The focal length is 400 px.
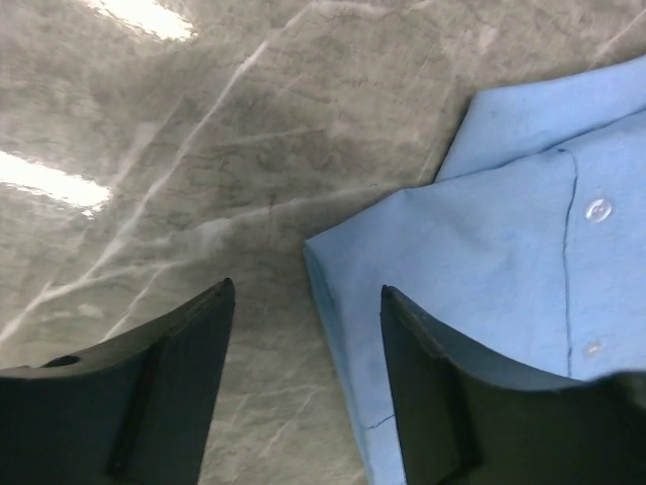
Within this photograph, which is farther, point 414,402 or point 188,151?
point 188,151

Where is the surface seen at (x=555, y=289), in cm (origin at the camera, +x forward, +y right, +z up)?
(19.5, 11.6, -2.2)

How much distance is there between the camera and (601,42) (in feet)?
0.604

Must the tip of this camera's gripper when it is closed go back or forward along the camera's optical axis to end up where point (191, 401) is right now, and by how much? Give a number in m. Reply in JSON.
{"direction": "back", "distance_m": 0.046}

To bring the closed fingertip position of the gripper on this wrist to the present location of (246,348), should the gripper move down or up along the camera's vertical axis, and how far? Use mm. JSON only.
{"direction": "down", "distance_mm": 31}

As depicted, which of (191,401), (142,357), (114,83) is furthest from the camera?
(114,83)

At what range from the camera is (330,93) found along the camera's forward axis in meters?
0.154

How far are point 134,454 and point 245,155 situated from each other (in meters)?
0.108

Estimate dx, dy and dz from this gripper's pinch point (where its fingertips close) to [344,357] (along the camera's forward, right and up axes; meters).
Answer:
(0.033, 0.017, -0.034)

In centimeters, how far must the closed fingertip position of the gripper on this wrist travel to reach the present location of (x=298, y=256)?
3.0

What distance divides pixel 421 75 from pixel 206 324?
0.422 feet

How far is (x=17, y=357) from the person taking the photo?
15.3cm

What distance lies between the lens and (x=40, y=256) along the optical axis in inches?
5.60

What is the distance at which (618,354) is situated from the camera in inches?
9.26

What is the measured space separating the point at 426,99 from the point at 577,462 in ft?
0.503

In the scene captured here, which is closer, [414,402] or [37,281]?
[414,402]

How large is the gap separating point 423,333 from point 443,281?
8.7 cm

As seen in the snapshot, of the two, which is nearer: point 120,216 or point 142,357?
point 142,357

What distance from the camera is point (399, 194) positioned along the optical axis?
17.0 centimetres

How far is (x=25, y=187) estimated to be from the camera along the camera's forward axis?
13.3 cm

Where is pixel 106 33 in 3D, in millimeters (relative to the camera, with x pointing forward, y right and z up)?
(124, -68, 67)

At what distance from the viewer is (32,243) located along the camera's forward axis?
0.140 m

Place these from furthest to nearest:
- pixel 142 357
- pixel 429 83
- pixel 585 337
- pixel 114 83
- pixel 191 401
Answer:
1. pixel 585 337
2. pixel 429 83
3. pixel 114 83
4. pixel 191 401
5. pixel 142 357

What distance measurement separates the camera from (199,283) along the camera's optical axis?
6.51 inches

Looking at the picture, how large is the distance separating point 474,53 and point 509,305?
116 mm

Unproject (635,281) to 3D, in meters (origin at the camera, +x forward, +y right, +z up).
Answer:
(0.213, 0.171, -0.020)

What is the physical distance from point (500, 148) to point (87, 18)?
0.516ft
